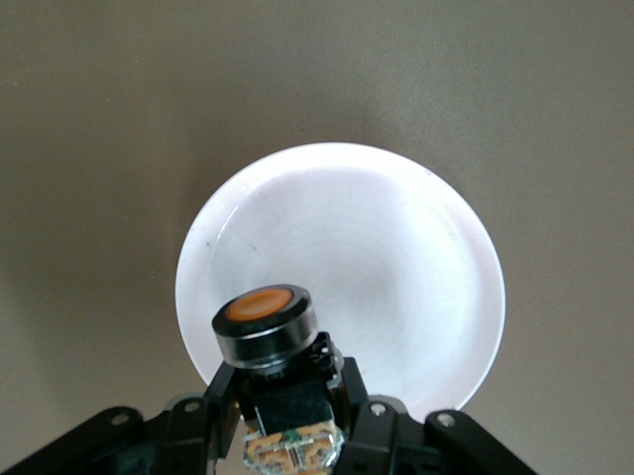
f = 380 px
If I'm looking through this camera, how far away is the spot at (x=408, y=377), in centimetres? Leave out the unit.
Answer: 23.5
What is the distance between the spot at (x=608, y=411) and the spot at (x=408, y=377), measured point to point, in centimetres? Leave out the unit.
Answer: 12.2
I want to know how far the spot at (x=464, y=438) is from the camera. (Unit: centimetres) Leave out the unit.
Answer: 10.1
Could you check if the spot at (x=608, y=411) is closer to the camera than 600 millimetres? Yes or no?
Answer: Yes
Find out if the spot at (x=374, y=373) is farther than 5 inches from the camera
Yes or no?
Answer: Yes
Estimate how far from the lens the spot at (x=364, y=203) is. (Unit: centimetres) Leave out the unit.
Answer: 21.5
